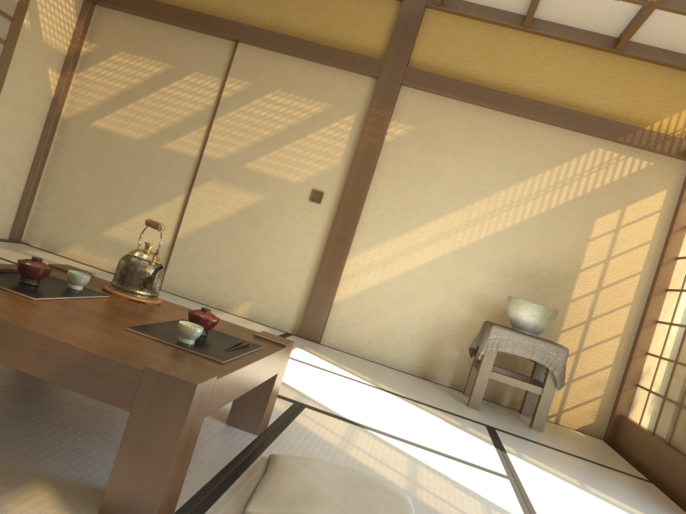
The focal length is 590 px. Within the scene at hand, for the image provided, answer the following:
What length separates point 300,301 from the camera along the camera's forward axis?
194 inches

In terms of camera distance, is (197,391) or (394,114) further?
(394,114)

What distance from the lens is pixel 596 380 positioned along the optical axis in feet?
15.0

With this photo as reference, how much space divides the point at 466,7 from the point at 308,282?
2561 millimetres

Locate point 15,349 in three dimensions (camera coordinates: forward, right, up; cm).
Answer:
(138, -76, -22)

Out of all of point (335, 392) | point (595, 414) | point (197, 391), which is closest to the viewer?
point (197, 391)

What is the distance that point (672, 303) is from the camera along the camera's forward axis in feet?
14.2

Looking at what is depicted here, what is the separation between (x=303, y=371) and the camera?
11.6ft

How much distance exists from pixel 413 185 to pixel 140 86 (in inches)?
101

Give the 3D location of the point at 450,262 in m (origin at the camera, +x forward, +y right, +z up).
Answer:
(4.77, 0.86, -0.05)

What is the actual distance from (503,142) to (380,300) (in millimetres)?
1613

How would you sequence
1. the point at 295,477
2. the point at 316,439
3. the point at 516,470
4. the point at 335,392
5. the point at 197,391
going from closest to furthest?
1. the point at 197,391
2. the point at 295,477
3. the point at 316,439
4. the point at 516,470
5. the point at 335,392

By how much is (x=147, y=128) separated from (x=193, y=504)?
4.30 metres

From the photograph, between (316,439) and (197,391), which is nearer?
(197,391)

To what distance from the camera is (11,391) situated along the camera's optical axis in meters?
1.87

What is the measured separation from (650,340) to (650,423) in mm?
688

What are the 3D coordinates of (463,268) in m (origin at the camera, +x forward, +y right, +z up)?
(4.75, 0.97, -0.09)

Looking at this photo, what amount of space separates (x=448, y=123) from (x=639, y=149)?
1483 millimetres

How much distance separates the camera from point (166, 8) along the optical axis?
16.8 ft

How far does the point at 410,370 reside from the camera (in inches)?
188

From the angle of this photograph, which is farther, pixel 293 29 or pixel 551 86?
pixel 293 29

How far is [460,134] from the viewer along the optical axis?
481cm

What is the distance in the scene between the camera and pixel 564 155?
4.69 meters
